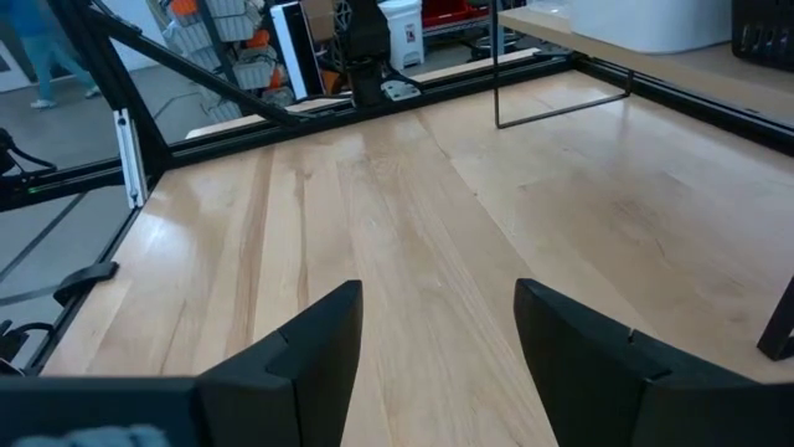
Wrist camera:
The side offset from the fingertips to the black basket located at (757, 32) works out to 17.3 cm to the right.
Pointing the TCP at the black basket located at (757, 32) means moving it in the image up.
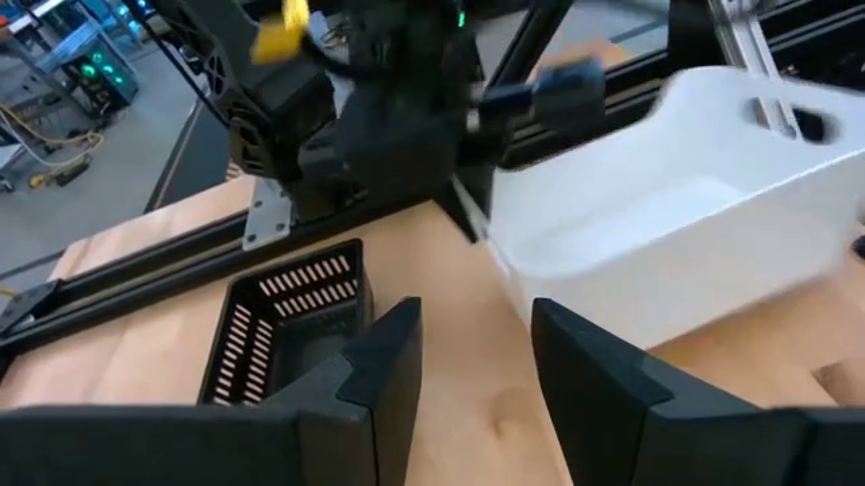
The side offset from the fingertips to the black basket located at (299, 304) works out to 12.4 cm to the left.
